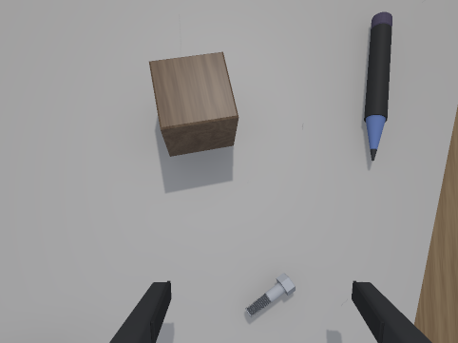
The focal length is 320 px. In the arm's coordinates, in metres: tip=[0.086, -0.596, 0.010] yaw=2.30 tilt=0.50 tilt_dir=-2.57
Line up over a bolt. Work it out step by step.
Bolt: at (273, 294)
Spot straight below the gripper: (251, 285)
Offset right in the image ≈ 0.010 m
Offset up in the image ≈ -0.004 m
Image right, in the arm's axes = (cos(yaw), sin(yaw)) = (cos(2.30), sin(2.30)) = (-0.666, 0.746)
Image up, in the arm's axes = (-sin(yaw), cos(yaw)) = (-0.746, -0.666)
Move = offset right × image right + offset up × image up = 0.010 × (-0.666, 0.746) + (-0.004) × (-0.746, -0.666) = (-0.004, 0.010) m
Goal = tip + move = (0.086, -0.596) + (-0.004, 0.010) = (0.082, -0.586) m
Distance to move = √((-0.004)² + 0.010²) = 0.011 m
Lined up before moving (within 0.02 m)? 0.011 < 0.02, so yes
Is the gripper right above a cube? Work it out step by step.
Cube: at (195, 103)
Spot straight below the gripper: (251, 285)
Offset right in the image ≈ -0.031 m
Offset up in the image ≈ 0.085 m
Image right, in the arm's axes = (cos(yaw), sin(yaw)) = (cos(2.30), sin(2.30)) = (-0.666, 0.746)
Image up, in the arm's axes = (-sin(yaw), cos(yaw)) = (-0.746, -0.666)
Move = offset right × image right + offset up × image up = -0.031 × (-0.666, 0.746) + 0.085 × (-0.746, -0.666) = (-0.043, -0.080) m
Goal = tip + move = (0.086, -0.596) + (-0.043, -0.080) = (0.043, -0.676) m
Distance to move = √((-0.043)² + (-0.080)²) = 0.091 m
Lined up (within 0.02 m)? 0.091 ≥ 0.02, so no
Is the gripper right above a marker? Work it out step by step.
Marker: at (378, 79)
Spot straight below the gripper: (251, 285)
Offset right in the image ≈ 0.080 m
Offset up in the image ≈ 0.122 m
Image right, in the arm's axes = (cos(yaw), sin(yaw)) = (cos(2.30), sin(2.30)) = (-0.666, 0.746)
Image up, in the arm's axes = (-sin(yaw), cos(yaw)) = (-0.746, -0.666)
Move = offset right × image right + offset up × image up = 0.080 × (-0.666, 0.746) + 0.122 × (-0.746, -0.666) = (-0.144, -0.022) m
Goal = tip + move = (0.086, -0.596) + (-0.144, -0.022) = (-0.058, -0.618) m
Distance to move = √((-0.144)² + (-0.022)²) = 0.146 m
Lined up (within 0.02 m)? 0.146 ≥ 0.02, so no
